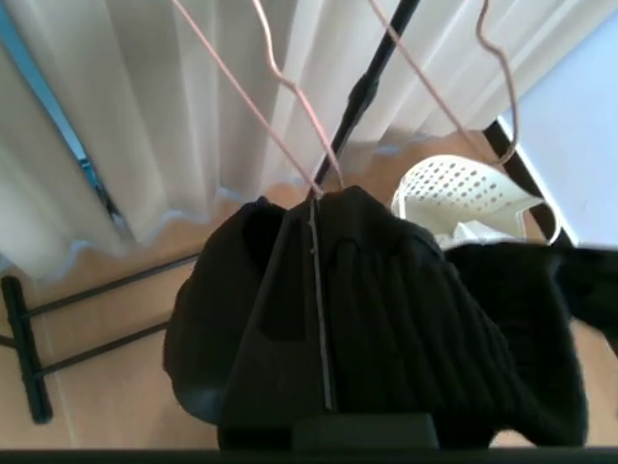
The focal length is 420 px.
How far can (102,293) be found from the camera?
1.210m

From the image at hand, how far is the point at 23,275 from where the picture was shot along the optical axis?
1175mm

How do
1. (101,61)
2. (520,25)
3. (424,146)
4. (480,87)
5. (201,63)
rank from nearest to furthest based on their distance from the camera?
(101,61)
(201,63)
(520,25)
(480,87)
(424,146)

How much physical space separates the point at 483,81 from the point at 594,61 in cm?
31.1

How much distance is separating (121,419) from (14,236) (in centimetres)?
54.5

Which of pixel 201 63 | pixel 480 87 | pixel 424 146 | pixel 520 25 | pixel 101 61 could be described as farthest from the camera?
pixel 424 146

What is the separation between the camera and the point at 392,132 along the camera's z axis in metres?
1.438

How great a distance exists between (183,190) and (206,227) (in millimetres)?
226

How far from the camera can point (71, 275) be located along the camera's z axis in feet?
3.977

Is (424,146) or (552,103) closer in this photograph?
(552,103)

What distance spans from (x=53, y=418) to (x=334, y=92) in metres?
1.100

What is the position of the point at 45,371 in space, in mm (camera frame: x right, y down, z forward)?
(-700, 372, 1093)

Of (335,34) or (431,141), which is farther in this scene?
(431,141)

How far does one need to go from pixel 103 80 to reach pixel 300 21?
1.133 ft

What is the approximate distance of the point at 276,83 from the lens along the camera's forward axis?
0.866 metres

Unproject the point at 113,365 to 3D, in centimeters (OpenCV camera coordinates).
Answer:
(-54.2, 37.0, 114.9)

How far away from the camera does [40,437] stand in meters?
1.050

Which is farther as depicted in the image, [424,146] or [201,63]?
[424,146]

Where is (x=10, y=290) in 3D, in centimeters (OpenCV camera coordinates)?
(-82.3, 16.2, 113.4)

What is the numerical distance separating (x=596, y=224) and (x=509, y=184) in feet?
1.417

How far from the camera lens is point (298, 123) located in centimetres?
116.9

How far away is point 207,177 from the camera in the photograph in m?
1.138

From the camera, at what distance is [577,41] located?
1259 mm
